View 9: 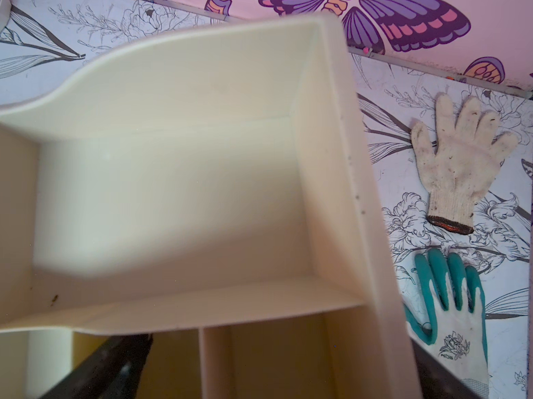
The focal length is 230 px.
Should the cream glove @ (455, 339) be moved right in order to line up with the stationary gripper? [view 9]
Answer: no
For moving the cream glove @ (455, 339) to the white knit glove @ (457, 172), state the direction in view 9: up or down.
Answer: up
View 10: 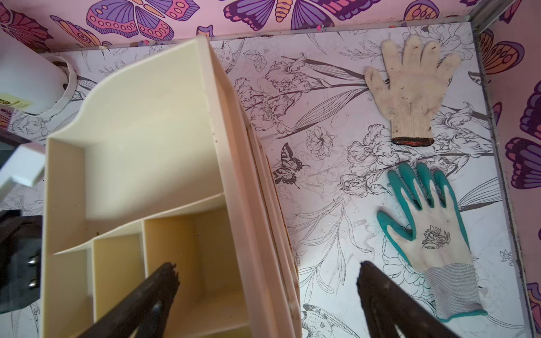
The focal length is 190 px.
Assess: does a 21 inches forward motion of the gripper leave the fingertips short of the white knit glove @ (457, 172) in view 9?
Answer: no
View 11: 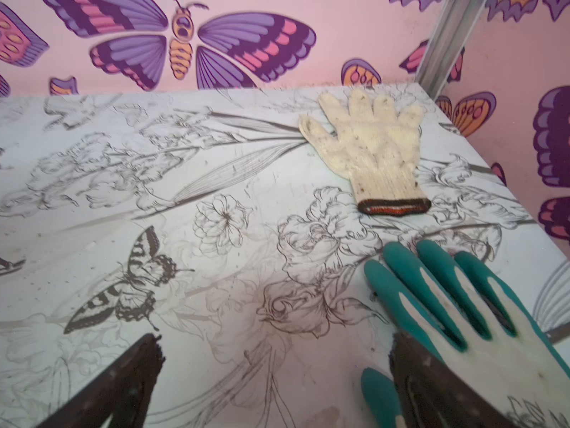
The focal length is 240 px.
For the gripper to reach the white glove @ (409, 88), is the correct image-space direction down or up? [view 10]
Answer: up
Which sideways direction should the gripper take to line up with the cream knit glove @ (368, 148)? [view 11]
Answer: right
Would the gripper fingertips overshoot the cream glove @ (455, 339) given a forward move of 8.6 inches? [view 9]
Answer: yes
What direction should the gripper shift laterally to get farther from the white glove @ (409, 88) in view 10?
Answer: left
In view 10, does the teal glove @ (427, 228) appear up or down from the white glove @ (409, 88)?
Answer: down
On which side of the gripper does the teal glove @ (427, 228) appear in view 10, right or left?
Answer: right
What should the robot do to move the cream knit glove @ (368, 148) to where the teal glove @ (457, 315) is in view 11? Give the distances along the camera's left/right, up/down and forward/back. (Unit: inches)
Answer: right by 0.3 inches, down by 5.1 inches, back by 5.0 inches
